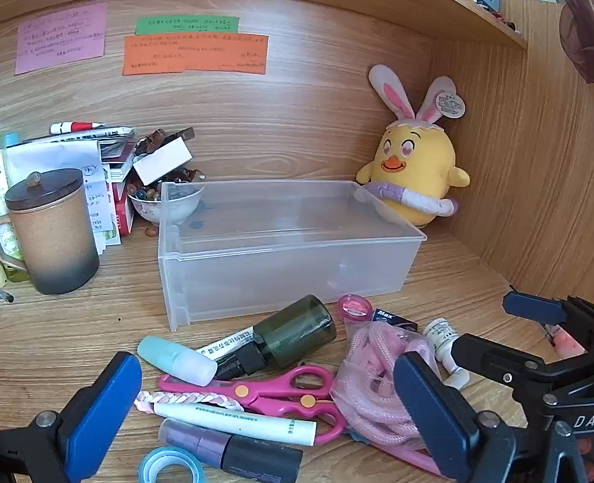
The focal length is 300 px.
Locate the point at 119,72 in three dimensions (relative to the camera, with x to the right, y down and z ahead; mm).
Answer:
(-240, -247, 327)

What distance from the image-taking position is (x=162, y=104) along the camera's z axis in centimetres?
37.7

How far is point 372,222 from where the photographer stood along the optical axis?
1.266 feet

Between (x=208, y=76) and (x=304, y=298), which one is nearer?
(x=304, y=298)

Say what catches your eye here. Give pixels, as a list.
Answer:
- clear bin (293, 245)

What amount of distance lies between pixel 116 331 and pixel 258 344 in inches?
5.22

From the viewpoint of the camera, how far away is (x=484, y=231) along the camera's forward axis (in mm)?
438

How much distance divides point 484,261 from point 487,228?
2.19 inches

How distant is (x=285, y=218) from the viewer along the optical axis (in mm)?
409

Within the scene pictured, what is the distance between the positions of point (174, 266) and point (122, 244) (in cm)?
19.1

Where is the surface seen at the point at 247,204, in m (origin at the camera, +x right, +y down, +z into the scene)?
(-0.062, -0.047, 0.378)

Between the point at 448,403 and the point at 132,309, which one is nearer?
the point at 448,403

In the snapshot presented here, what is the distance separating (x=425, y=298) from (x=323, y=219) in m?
0.18

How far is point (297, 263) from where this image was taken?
0.26 m

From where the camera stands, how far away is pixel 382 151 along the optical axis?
1.576 ft

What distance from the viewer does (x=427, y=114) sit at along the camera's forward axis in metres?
0.45

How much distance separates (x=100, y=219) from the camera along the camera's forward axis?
317 millimetres

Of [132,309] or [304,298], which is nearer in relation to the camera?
[304,298]
